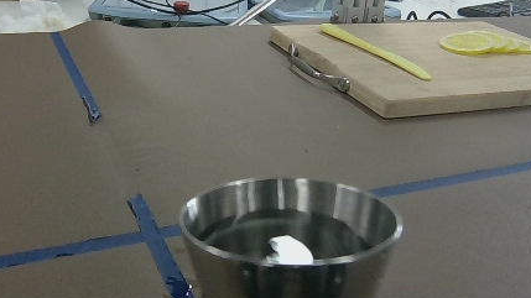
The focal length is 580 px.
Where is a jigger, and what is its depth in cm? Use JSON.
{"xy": [291, 280], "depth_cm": 10.8}
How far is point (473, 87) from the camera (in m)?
0.531
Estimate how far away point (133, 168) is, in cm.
38.0
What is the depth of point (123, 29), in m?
0.667
